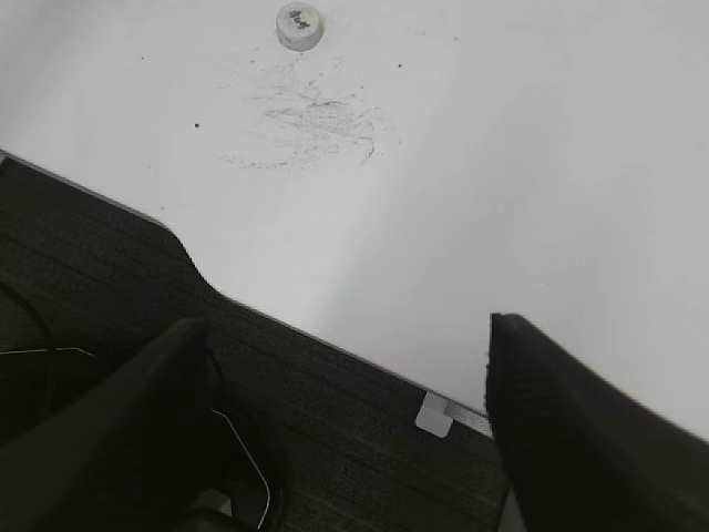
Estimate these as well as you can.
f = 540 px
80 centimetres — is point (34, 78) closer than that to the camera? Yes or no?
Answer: yes
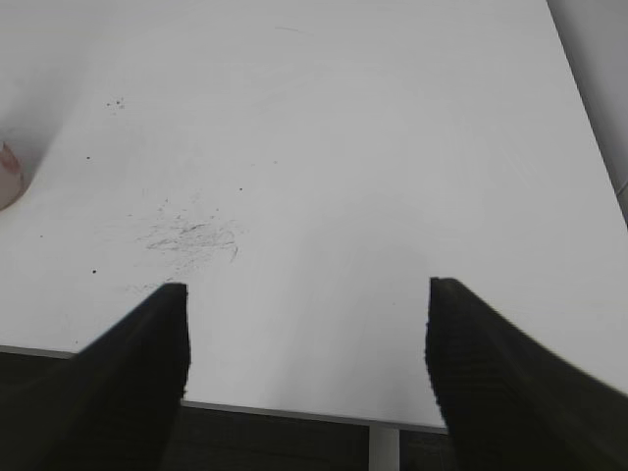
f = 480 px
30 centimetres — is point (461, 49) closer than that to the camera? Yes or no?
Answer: no
